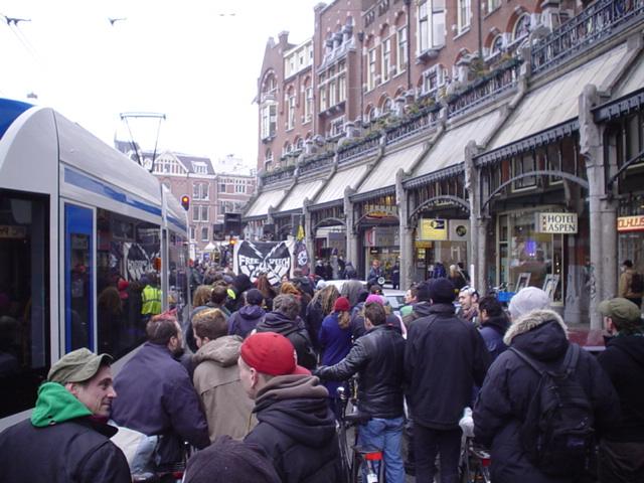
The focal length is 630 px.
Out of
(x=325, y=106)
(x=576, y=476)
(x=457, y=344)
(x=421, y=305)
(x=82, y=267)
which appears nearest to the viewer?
(x=576, y=476)

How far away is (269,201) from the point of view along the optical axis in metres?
39.4

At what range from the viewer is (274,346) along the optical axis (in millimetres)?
2998

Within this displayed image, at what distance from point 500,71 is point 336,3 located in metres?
32.9

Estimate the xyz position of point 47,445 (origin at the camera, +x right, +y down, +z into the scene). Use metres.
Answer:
(-1.10, 0.81, 2.50)

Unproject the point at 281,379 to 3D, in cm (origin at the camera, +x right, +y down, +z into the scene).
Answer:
(-19, 63, 286)

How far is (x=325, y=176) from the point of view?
32906 millimetres

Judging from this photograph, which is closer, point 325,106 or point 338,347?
point 338,347

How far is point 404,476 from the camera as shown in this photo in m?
5.32

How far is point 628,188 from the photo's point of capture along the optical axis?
15.6 m

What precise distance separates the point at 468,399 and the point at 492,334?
0.78m

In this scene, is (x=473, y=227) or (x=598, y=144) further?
(x=473, y=227)

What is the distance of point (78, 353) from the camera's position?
298 cm

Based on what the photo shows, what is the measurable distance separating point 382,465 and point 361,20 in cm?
4264

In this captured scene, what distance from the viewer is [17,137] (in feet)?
15.5

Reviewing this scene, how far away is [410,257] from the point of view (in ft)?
72.3

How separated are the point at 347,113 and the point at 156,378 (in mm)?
42721

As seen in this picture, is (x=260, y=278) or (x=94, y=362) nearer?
(x=94, y=362)

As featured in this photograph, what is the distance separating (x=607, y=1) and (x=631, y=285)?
20.8 feet

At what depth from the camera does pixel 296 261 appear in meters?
17.2

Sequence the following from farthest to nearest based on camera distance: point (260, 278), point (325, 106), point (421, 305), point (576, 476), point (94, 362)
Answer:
1. point (325, 106)
2. point (260, 278)
3. point (421, 305)
4. point (576, 476)
5. point (94, 362)

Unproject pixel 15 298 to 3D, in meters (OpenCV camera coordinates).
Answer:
(-2.31, 0.43, 4.72)

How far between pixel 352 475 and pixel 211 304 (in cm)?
297
